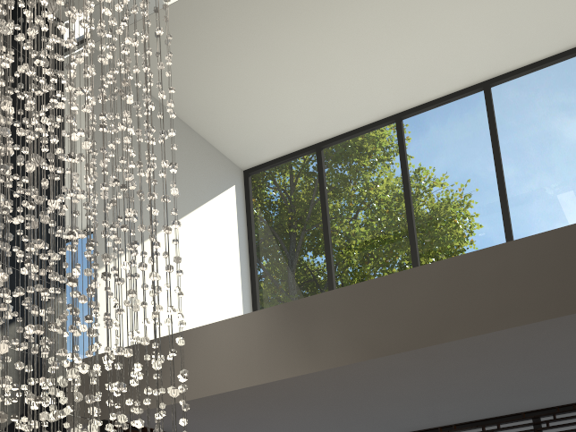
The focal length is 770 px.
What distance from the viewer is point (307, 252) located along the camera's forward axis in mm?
7895

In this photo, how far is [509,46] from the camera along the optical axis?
7223mm

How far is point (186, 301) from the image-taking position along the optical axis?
690 cm

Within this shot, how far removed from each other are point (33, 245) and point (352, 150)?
5.01 metres

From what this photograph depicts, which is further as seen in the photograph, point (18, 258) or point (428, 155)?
point (428, 155)

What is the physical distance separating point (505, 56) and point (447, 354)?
3655 mm

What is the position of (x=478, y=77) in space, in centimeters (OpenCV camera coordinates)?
(175, -122, 757)

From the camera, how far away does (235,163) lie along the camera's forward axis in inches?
336

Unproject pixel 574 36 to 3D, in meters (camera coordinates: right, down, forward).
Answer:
(2.46, -1.48, 7.17)

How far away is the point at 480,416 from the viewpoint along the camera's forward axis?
617 centimetres

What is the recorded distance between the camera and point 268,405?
5351mm

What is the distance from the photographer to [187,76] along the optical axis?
7.28 m

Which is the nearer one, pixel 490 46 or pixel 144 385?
pixel 144 385

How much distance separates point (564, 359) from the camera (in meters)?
4.82

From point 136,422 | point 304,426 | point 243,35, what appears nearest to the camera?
point 136,422

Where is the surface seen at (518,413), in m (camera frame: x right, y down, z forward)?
(1.90, 1.59, 6.15)

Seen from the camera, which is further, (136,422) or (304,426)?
(304,426)

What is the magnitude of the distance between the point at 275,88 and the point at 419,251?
6.42ft

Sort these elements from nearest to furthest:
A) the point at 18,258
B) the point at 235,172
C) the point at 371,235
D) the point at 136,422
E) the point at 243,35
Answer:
1. the point at 136,422
2. the point at 18,258
3. the point at 243,35
4. the point at 371,235
5. the point at 235,172

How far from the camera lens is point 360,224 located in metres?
7.71

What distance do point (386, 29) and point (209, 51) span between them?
1.48m

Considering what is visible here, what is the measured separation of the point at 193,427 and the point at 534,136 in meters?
3.94

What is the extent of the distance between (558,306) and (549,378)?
4.37 feet
